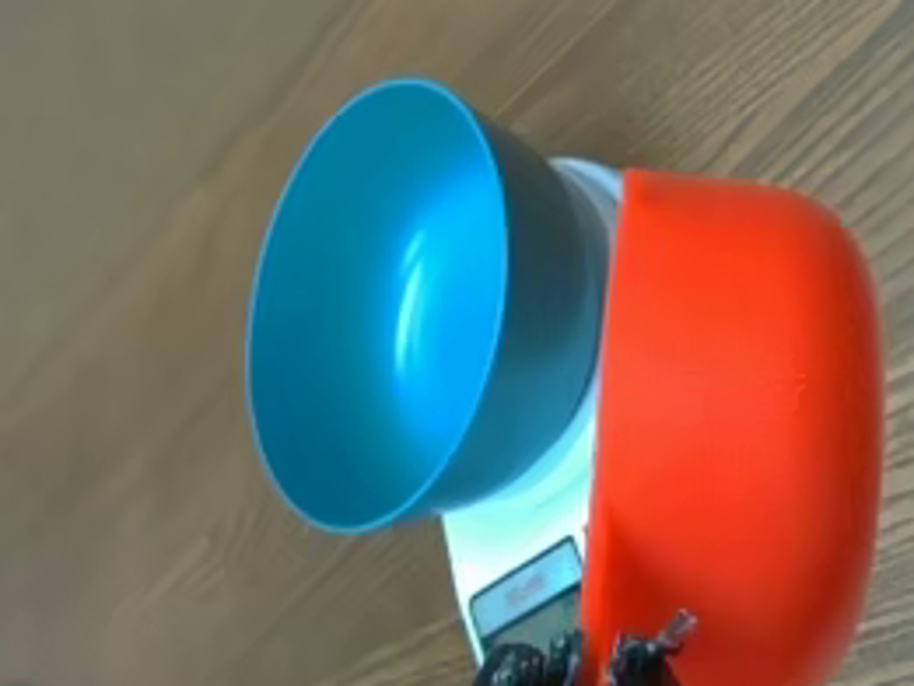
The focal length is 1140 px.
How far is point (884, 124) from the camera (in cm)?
39.3
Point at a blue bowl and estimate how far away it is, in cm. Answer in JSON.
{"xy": [432, 260], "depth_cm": 48.5}
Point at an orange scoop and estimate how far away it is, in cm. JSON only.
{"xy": [737, 456], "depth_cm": 10.5}
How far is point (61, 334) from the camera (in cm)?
88.5
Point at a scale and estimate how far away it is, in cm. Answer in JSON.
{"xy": [513, 530], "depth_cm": 45.4}
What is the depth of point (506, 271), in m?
0.358
